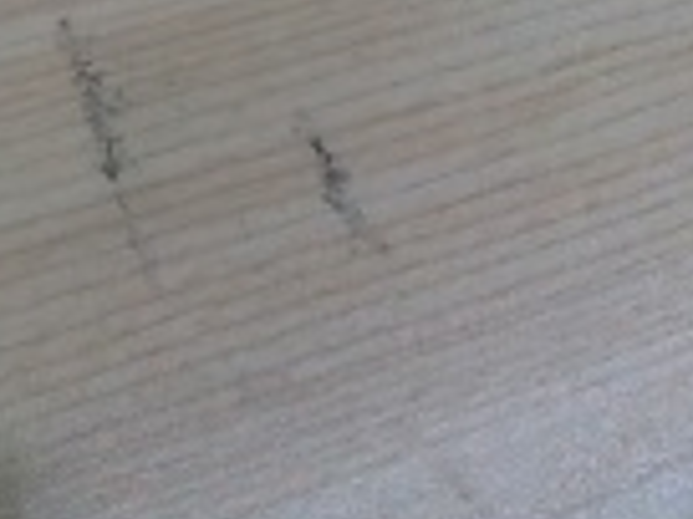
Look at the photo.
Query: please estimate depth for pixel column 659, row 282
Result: It's roughly 0.111 meters from the lens.
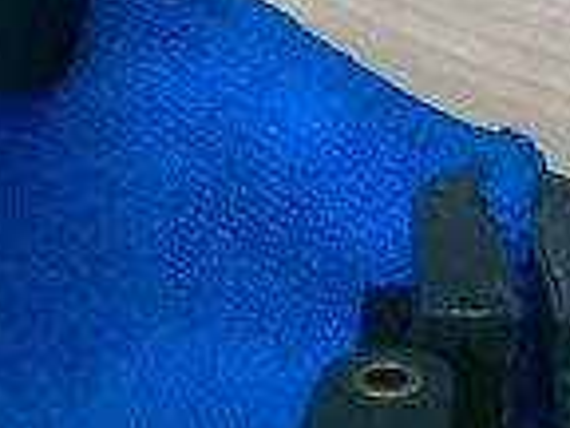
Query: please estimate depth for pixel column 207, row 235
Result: It's roughly 0.137 meters from the lens.
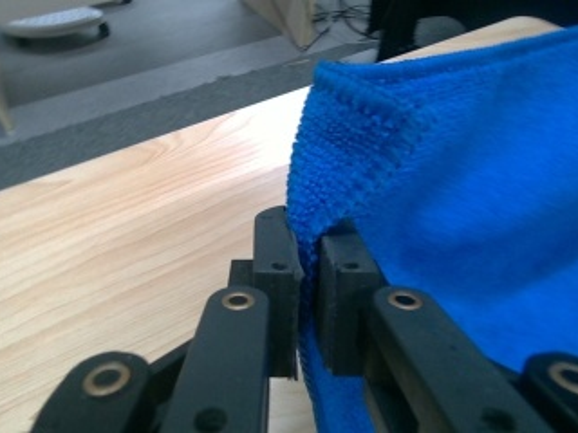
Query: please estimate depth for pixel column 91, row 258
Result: It's roughly 0.255 meters from the lens.
